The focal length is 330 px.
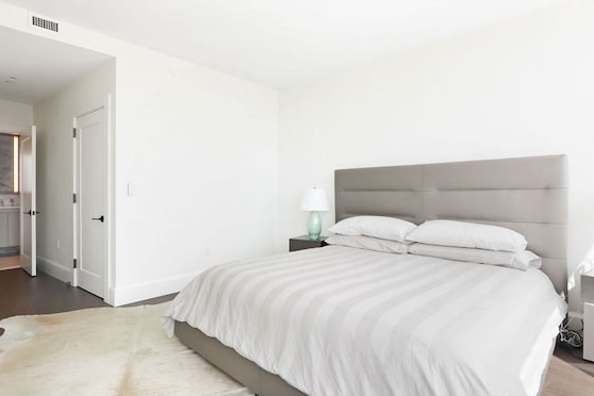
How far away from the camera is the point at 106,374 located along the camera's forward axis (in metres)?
2.07

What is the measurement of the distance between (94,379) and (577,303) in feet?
11.4

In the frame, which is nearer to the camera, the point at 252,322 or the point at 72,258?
the point at 252,322

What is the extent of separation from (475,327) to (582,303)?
1.69 metres

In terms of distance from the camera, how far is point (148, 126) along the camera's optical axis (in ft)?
11.6

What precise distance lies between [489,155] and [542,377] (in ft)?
6.33

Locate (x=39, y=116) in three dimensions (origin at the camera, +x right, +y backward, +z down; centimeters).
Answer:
(-391, -495, -124)

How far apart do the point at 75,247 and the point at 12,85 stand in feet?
7.36

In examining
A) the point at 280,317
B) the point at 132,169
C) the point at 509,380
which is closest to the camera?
the point at 509,380

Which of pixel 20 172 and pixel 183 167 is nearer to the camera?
pixel 183 167

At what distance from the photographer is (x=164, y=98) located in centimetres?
367

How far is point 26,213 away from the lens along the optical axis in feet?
15.7

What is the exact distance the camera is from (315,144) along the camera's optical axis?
4.48m

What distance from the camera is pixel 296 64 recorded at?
397cm

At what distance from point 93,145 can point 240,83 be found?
1960mm

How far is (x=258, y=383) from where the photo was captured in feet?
5.81

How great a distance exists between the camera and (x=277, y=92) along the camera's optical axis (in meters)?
4.97

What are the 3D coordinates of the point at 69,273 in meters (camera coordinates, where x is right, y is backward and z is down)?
(-2.88, -4.17, 0.95)

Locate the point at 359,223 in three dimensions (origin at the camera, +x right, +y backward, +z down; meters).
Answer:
(0.62, -3.36, 0.25)

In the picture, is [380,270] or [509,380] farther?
[380,270]

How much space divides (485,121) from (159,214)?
3.41 m

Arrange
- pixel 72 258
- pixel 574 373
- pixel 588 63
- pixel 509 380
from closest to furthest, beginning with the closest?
pixel 509 380 → pixel 574 373 → pixel 588 63 → pixel 72 258

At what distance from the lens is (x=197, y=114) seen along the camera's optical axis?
4.00 metres
